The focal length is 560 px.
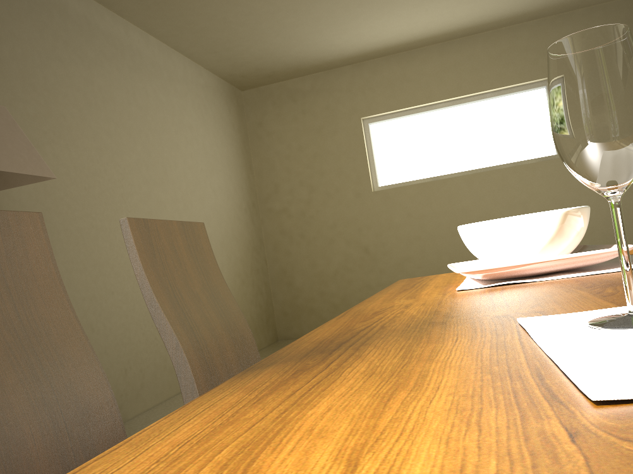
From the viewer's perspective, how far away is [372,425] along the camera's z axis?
0.29m

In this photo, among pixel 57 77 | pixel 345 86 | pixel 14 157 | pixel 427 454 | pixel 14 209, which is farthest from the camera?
pixel 345 86

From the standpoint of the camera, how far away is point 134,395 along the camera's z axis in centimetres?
385

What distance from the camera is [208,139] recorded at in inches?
220

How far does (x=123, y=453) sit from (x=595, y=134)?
1.28 feet

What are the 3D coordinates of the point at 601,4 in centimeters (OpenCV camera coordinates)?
(287, -234, 561)

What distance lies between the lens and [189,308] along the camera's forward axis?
1180mm

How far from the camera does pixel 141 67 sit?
4588 millimetres

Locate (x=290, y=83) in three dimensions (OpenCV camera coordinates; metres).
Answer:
(-0.31, -1.79, 6.52)

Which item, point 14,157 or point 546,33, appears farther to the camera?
point 546,33

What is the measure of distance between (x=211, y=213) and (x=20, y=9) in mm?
2464

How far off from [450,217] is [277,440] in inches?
233

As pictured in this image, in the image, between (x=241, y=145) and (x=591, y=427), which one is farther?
(x=241, y=145)

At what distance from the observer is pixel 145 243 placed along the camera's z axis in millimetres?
1133

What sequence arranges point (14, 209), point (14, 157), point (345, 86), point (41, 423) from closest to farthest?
point (41, 423)
point (14, 157)
point (14, 209)
point (345, 86)

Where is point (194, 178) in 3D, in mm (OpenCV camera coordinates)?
(-1128, -537, 5175)

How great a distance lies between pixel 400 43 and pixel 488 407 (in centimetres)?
605

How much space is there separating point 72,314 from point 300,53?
5293 mm

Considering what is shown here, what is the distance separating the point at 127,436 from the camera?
3.36 m

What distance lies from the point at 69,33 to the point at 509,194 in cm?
434

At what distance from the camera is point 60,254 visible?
3.37 m

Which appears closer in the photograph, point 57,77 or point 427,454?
point 427,454

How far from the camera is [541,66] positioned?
577 cm
